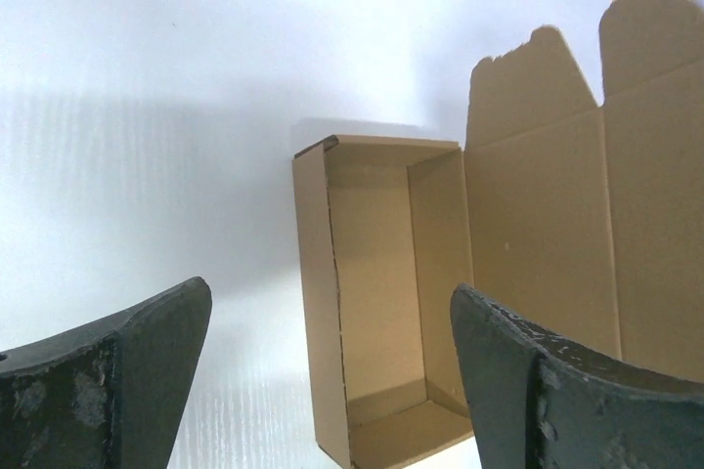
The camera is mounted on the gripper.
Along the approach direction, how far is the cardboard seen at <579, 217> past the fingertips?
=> 5.0 cm
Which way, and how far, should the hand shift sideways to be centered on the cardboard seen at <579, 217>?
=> 11.3 cm right
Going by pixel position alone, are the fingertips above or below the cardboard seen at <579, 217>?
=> below
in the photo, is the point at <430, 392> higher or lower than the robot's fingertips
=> lower
